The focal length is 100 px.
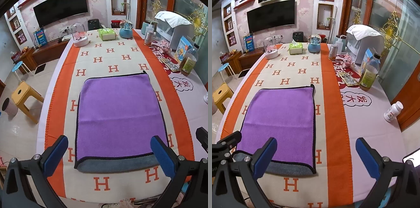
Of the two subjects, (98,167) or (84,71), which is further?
(84,71)

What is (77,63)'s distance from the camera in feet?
1.57

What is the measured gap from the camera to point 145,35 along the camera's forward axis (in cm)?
48.8

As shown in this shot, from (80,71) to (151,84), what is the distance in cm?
32.1

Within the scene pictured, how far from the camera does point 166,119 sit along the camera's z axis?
291 mm

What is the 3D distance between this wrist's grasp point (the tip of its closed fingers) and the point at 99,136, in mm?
165

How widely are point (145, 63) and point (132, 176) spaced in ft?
1.60

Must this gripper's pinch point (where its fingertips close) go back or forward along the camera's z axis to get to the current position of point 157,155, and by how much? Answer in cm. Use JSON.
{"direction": "back", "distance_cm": 4.7}

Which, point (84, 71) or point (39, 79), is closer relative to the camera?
point (84, 71)

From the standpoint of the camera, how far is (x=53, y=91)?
395mm

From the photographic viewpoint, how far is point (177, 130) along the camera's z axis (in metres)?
0.27

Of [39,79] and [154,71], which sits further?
[39,79]

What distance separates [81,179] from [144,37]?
0.95 meters

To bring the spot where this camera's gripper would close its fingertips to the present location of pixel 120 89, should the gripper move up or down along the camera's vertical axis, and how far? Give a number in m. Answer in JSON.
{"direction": "up", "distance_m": 0.094}

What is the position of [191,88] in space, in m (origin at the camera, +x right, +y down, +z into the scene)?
(0.440, -0.087, 0.350)

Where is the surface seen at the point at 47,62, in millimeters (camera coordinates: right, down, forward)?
(-1326, -984, 1873)

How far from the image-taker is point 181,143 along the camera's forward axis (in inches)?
9.44

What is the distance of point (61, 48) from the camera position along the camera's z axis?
165.0cm

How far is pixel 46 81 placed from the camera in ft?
5.07

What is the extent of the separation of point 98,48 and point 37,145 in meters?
0.60

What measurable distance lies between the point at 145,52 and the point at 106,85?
1.149ft

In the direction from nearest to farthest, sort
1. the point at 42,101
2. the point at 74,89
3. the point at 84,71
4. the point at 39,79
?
the point at 74,89
the point at 84,71
the point at 42,101
the point at 39,79

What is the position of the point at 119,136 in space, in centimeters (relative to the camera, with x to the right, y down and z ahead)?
(4.6, 9.6, 27.8)

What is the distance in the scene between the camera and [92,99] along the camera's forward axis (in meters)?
0.35

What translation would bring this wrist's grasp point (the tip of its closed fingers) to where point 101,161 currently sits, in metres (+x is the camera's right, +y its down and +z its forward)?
(-0.014, 0.115, 0.108)

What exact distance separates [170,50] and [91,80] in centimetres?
53.2

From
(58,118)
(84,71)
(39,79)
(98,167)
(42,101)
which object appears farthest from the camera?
(39,79)
